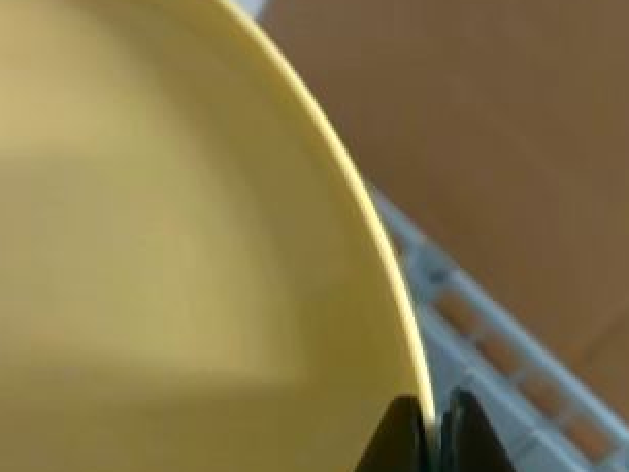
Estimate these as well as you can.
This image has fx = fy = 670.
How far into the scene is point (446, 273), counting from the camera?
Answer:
452mm
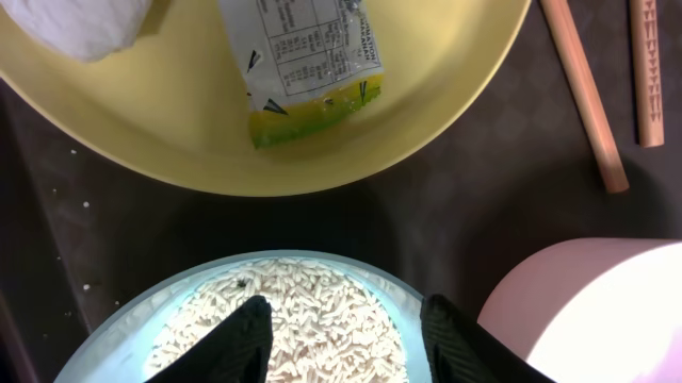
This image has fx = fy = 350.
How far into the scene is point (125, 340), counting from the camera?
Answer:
116mm
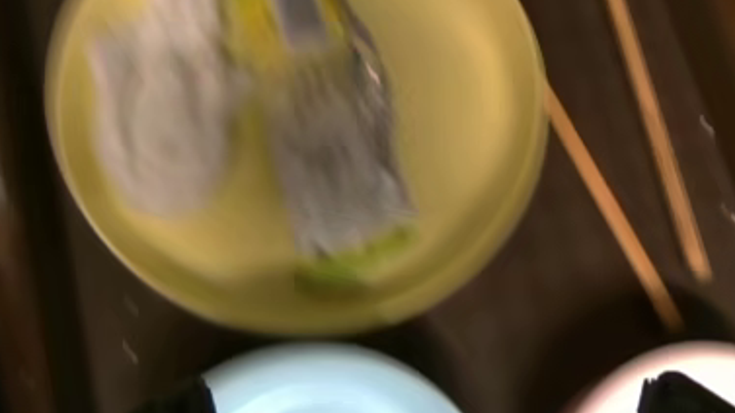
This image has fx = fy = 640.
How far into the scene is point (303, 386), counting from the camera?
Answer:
228mm
